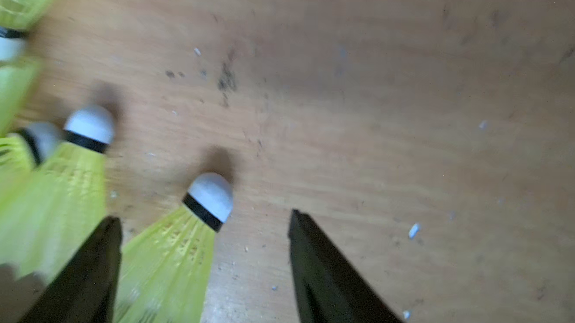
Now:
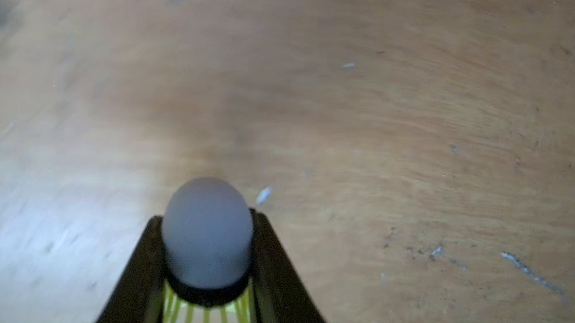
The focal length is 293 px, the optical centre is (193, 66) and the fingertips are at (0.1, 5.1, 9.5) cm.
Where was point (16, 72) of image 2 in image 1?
[231, 118]
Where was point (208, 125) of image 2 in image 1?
[365, 166]
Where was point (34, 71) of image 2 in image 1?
[242, 118]
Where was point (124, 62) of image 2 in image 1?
[302, 115]
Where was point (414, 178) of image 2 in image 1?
[560, 233]
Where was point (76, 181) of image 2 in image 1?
[268, 200]
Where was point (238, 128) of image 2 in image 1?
[390, 170]
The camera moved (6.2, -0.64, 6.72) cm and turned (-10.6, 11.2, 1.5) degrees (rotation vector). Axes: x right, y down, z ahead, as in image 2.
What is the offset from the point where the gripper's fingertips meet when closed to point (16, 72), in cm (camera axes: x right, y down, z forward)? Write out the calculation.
Same point in image 1: (231, 118)
Lens distortion: small
Corrected for the turn = (231, 118) rotated by (10.6, -11.2, -1.5) degrees = (174, 63)
Parallax in x = 174 - 16 = 158 px
Pixels from centre = 174 - 193 = -19 px
Depth = (focal length * move right - pixels from centre * move ahead) / parallax = (293 * 6.2 - (-19) * 6.72) / 158 = (1816.6 - (-127.68)) / 158 = 1944.28 / 158 = 12.3 cm
Right of the camera = (x - centre x) * depth / focal length = (16 - 193) * 12.3 / 293 = -7.4 cm
Down from the camera = (y - centre y) * depth / focal length = (72 - 66) * 12.3 / 293 = 0.3 cm
From the fingertips = (right, down, depth) - fingertips = (-7.4, 0.3, 12.3) - (0.1, 5.1, 9.5) = (-7.5, -4.8, 2.8) cm
Between the fingers? no
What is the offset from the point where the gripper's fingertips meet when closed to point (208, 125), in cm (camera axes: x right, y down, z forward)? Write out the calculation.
Same point in image 1: (365, 166)
Lens distortion: small
Corrected for the turn = (365, 166) rotated by (10.6, -11.2, -1.5) degrees = (291, 99)
Parallax in x = 291 - 208 = 83 px
Pixels from centre = 291 - 193 = 98 px
Depth = (focal length * move right - pixels from centre * move ahead) / parallax = (293 * 6.2 - 98 * 6.72) / 83 = (1816.6 - 658.56) / 83 = 1158.04 / 83 = 14.0 cm
Right of the camera ≈ 0.7 cm
Down from the camera ≈ 2.6 cm
From the fingertips = (right, down, depth) - fingertips = (0.7, 2.6, 14.0) - (0.1, 5.1, 9.5) = (0.6, -2.5, 4.5) cm
Between the fingers? no
